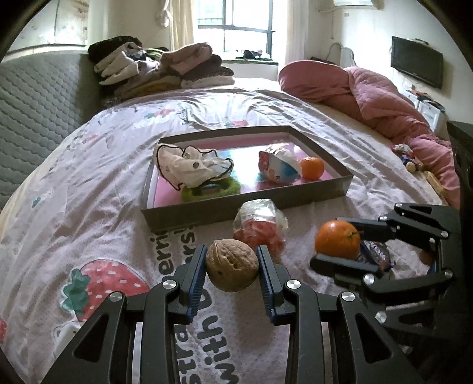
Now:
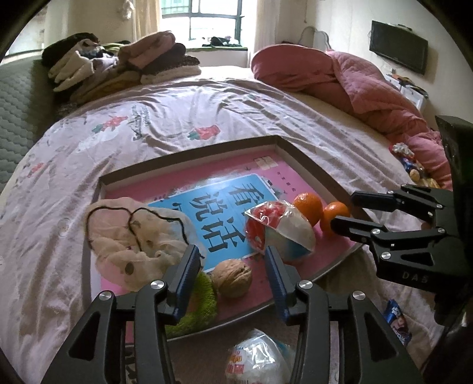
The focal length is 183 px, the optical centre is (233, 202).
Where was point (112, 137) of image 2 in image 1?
[164, 121]
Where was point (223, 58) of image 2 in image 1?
[255, 70]
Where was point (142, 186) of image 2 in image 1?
hidden
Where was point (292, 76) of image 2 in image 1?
[312, 88]
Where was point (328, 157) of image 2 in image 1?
[329, 144]
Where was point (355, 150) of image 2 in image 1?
[354, 142]
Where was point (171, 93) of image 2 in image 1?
[210, 96]
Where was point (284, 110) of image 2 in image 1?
[301, 114]
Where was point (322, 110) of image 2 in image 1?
[334, 117]
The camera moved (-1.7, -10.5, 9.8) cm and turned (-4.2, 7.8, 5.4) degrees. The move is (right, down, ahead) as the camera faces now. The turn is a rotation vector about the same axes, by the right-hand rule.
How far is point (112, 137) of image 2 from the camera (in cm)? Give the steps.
Same point in image 1: (164, 121)
Lens distortion: too large to triangulate
Estimated depth ≈ 33.6 cm
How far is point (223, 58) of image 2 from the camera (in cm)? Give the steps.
Same point in image 1: (255, 70)
Lens distortion: too large to triangulate
Estimated depth ≈ 210.5 cm
